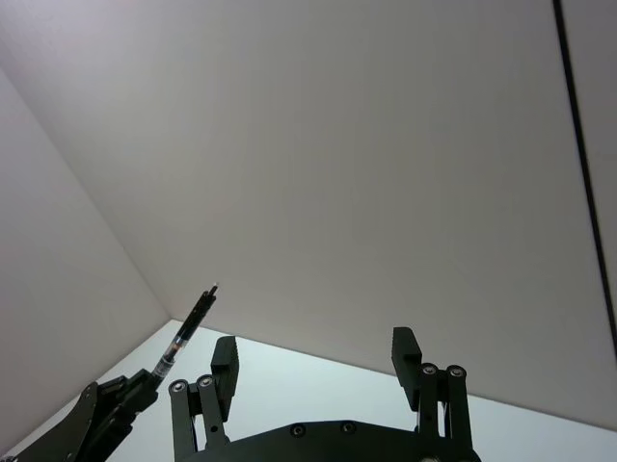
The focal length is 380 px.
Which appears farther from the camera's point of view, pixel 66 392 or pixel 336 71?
pixel 66 392

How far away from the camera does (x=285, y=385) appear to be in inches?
24.89

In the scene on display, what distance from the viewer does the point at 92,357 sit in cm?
93.8

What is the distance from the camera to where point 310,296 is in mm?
542

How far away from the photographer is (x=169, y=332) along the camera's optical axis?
0.973 meters

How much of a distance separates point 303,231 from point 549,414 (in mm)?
333

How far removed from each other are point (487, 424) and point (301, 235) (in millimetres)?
308

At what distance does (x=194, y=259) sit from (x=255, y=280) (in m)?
0.175

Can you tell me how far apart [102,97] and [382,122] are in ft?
1.547

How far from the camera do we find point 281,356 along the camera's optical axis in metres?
0.691

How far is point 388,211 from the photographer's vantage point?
14.39 inches

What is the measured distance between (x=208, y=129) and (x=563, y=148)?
362mm

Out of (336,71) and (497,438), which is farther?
(497,438)

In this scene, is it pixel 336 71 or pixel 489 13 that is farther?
pixel 336 71

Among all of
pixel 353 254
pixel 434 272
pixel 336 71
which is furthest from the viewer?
pixel 353 254

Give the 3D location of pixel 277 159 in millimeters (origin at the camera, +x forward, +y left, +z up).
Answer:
(415, 31, 79)

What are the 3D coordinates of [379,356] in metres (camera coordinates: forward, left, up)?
(0.530, -0.104, -0.176)

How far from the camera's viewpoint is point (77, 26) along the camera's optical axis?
0.512m

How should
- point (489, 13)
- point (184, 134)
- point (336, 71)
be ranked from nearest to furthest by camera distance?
point (489, 13), point (336, 71), point (184, 134)

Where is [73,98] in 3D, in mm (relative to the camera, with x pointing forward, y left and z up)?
(636, 391, 225)

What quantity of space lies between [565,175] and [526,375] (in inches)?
9.19

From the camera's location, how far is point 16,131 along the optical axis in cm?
81.5

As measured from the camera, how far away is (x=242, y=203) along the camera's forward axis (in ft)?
1.670
